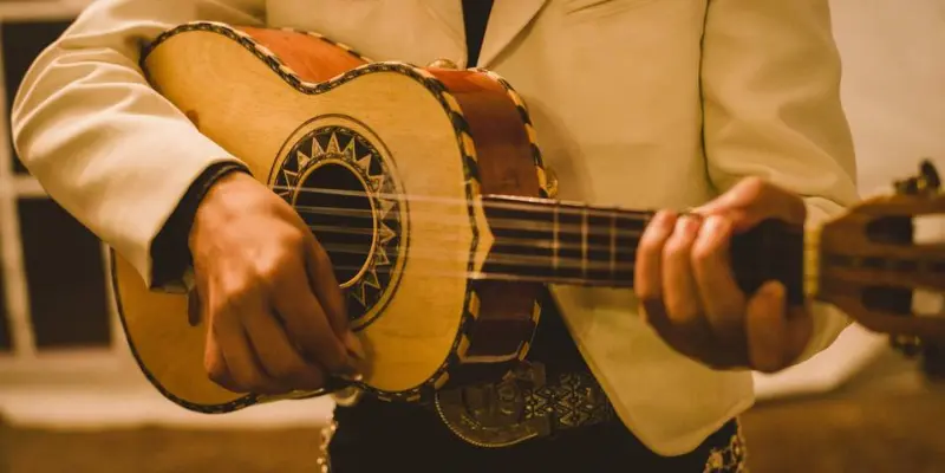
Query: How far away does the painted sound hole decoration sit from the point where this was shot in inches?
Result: 36.5 inches.
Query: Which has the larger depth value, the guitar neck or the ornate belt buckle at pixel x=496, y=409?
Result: The ornate belt buckle.
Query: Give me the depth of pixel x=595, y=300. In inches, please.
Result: 35.3 inches.
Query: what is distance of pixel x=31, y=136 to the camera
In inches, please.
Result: 39.7 inches.
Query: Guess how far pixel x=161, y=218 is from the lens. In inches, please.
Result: 35.9 inches.
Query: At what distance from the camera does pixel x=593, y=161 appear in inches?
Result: 35.5 inches.
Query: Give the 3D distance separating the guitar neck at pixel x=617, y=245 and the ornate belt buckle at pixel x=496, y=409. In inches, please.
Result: 7.8 inches.
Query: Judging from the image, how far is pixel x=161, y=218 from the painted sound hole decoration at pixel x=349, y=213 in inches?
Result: 5.5 inches.
